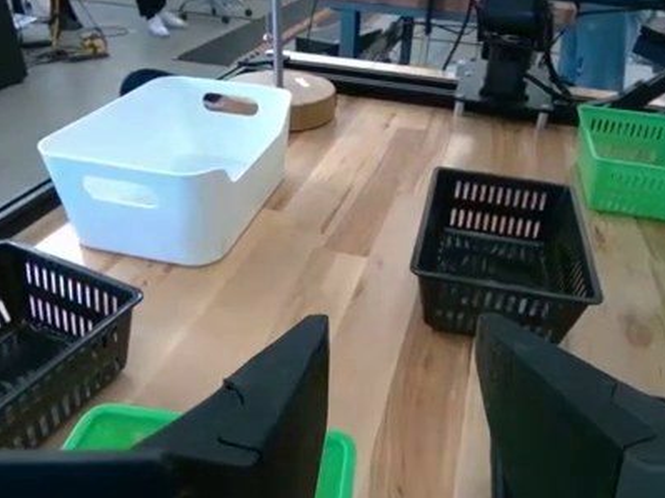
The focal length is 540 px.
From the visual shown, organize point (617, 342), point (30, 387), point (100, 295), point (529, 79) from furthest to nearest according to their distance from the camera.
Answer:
point (529, 79) > point (617, 342) > point (100, 295) > point (30, 387)

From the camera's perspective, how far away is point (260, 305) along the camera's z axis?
0.38 meters

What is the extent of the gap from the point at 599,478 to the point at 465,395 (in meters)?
0.27

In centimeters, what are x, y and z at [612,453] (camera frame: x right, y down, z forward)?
(3.1, 2.3, 5.8)

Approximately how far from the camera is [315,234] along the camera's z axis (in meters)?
0.46

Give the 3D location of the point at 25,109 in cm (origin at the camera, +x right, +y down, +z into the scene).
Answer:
(-177.5, -81.3, 320.0)

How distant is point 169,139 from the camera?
0.53 metres

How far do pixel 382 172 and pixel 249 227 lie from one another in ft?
0.55

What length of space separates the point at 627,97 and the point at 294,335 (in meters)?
0.71

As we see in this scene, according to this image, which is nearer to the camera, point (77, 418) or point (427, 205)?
point (77, 418)

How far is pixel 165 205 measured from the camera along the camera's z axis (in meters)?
0.38

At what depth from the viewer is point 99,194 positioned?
39.5cm

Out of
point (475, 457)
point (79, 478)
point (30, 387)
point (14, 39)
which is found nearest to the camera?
point (79, 478)

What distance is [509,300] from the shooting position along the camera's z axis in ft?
1.07

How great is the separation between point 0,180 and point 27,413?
2591 mm

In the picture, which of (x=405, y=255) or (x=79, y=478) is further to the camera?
(x=405, y=255)

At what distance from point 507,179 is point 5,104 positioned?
3560mm

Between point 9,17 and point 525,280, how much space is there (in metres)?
3.99

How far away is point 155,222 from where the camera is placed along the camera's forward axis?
391 mm

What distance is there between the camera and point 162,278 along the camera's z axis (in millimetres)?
405

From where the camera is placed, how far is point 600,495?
6.1cm

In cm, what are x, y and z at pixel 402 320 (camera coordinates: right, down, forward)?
(4.9, 5.0, 37.4)

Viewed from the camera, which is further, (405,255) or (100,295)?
(405,255)
